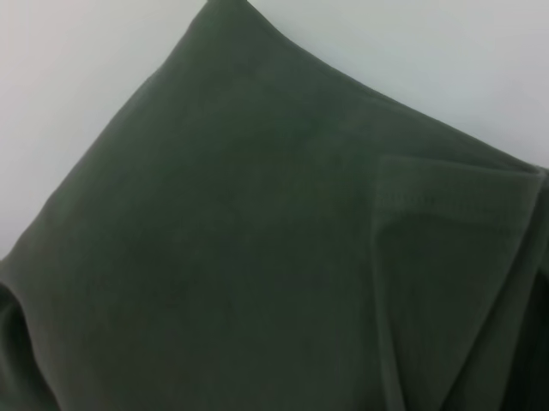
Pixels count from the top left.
<question>How far does the surface at (x=377, y=39) sit from the surface at (x=38, y=173)?</question>
<answer>Approx. 20.1 cm</answer>
<question>How far is the surface at (x=471, y=91) from me, looking through this camera?</question>
<answer>Approx. 27.2 cm</answer>
<question>the surface at (x=38, y=173) further than 20 cm from cam
Answer yes or no.</question>
<answer>Yes</answer>
